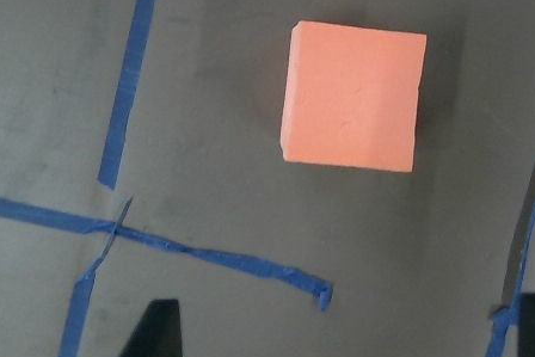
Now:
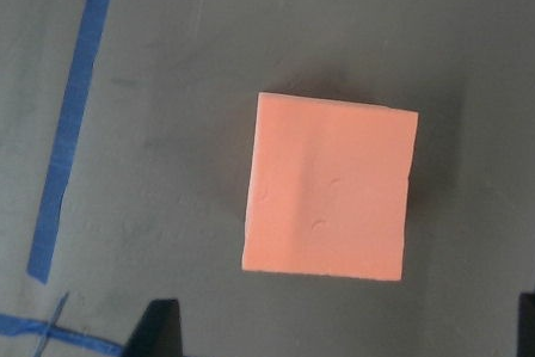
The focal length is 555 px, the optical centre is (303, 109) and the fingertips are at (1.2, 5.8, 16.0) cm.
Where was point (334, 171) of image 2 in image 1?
[359, 82]
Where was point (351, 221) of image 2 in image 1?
[372, 122]
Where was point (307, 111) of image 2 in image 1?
[336, 34]
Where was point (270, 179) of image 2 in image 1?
[307, 88]
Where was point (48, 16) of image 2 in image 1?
out of view
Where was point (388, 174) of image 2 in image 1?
[402, 85]
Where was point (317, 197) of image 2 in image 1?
[344, 103]
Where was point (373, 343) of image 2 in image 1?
[387, 243]
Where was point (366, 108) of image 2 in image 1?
[384, 32]
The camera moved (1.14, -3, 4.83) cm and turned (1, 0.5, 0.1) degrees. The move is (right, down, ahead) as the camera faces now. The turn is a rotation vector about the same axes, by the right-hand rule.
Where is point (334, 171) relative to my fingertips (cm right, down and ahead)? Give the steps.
Same point in image 1: (359, 82)
Lens distortion: small
Corrected for the turn = (359, 82) rotated by (-1, -0.5, -0.1) degrees = (354, 92)
Disparity in y = 92 - 171 = -79 px
Pixels from centre = 92 - 109 = -17 px
Depth = (focal length * move down - pixels from centre * move ahead) / disparity = (555 * (-3) - (-17) * 4.83) / (-79) = (-1665 - (-82.11)) / (-79) = -1582.89 / (-79) = 20.0 cm
Right of the camera = (x - centre x) * depth / focal length = (334 - 303) * 20.0 / 555 = 1.1 cm
Down from the camera = (y - centre y) * depth / focal length = (171 - 109) * 20.0 / 555 = 2.2 cm
Offset = (right, down, depth) - fingertips = (1.1, 2.2, 20.0) - (1.2, 5.8, 16.0) = (-0.1, -3.6, 4.0) cm
Between the fingers? no
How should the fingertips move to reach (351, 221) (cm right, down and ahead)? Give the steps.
Same point in image 1: (372, 122)
Lens distortion: small
Corrected for the turn = (372, 122) rotated by (-1, -0.5, -0.1) degrees = (367, 132)
Disparity in y = 132 - 221 = -89 px
Pixels from centre = 132 - 109 = 23 px
Depth = (focal length * move down - pixels from centre * move ahead) / disparity = (555 * (-3) - 23 * 4.83) / (-89) = (-1665 - 111.09) / (-89) = -1776.09 / (-89) = 20.0 cm
Right of the camera = (x - centre x) * depth / focal length = (351 - 303) * 20.0 / 555 = 1.7 cm
Down from the camera = (y - centre y) * depth / focal length = (221 - 109) * 20.0 / 555 = 4.0 cm
Offset = (right, down, depth) - fingertips = (1.7, 4.0, 20.0) - (1.2, 5.8, 16.0) = (0.5, -1.8, 4.0) cm
Between the fingers? no
